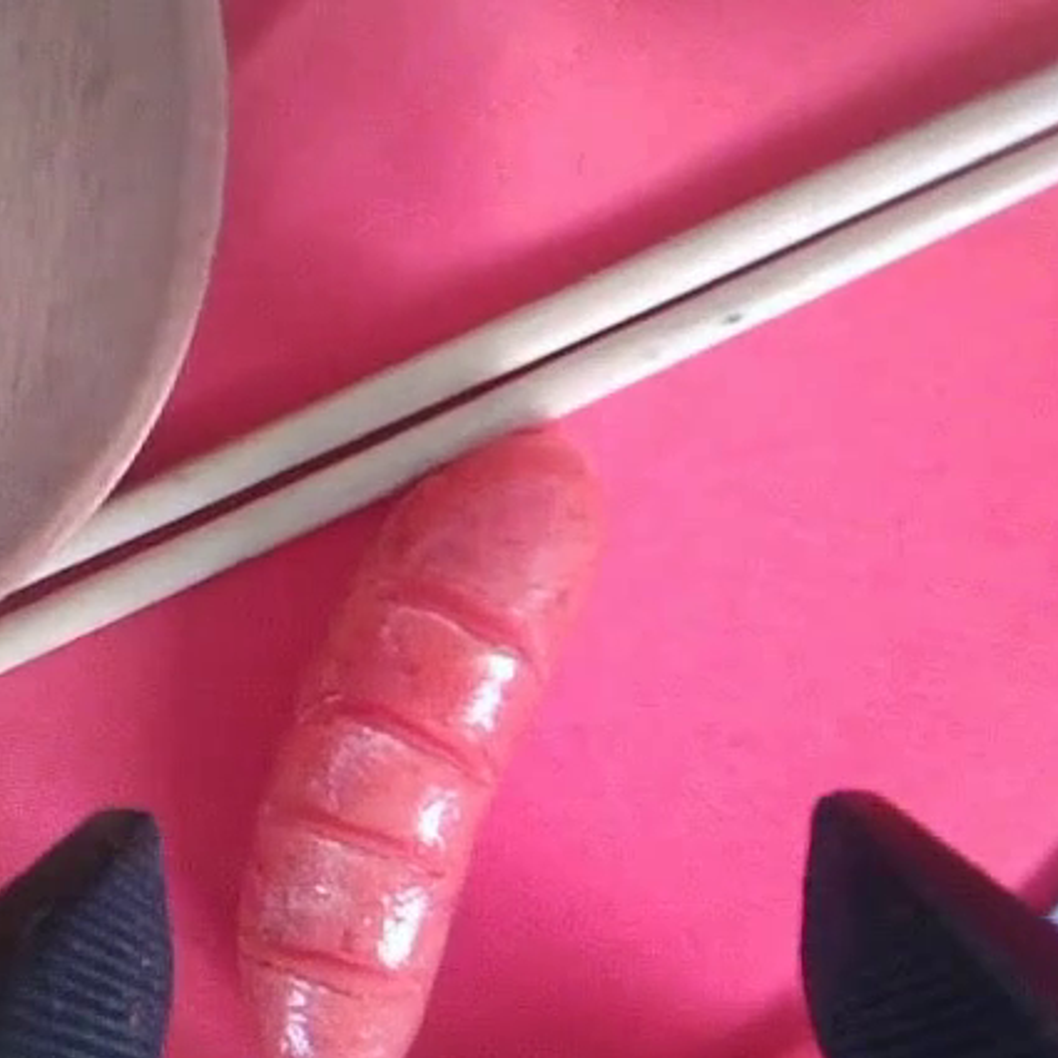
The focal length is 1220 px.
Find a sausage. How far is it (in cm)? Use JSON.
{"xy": [399, 748], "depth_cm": 14.9}
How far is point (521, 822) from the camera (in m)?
0.176
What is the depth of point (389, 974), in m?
0.156
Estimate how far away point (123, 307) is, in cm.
15.0
